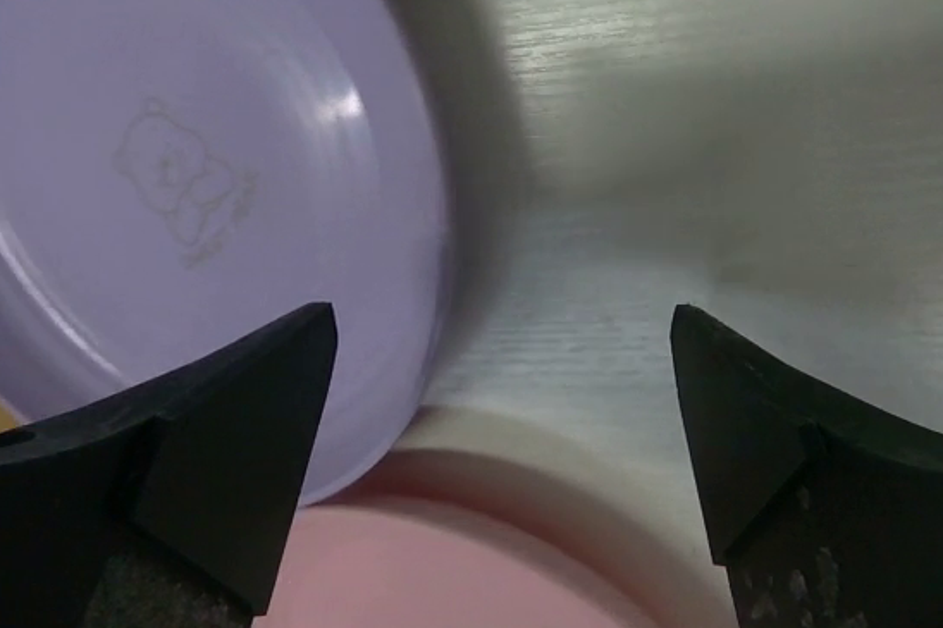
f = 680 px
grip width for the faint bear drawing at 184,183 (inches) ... 1.4
